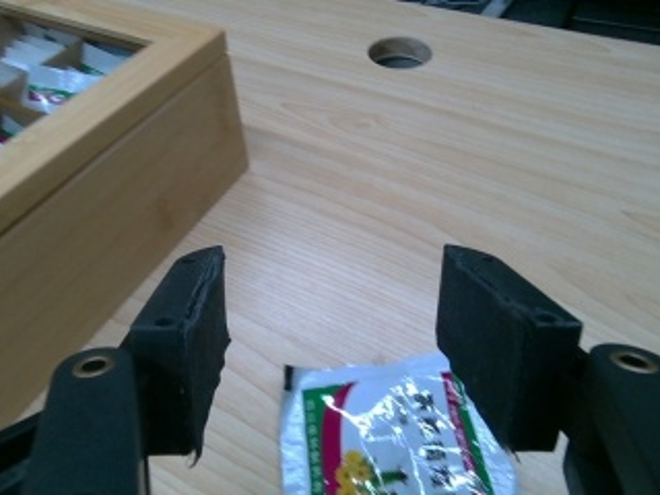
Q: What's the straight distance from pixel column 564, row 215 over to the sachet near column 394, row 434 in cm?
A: Approximately 15.6 cm
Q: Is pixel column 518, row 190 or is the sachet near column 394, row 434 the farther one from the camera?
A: Pixel column 518, row 190
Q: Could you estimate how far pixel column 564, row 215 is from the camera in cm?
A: Approximately 25.1 cm
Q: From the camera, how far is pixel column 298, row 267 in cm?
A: Approximately 22.9 cm
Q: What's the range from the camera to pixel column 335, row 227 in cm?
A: Approximately 24.5 cm
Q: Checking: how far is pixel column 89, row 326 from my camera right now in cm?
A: Approximately 19.8 cm
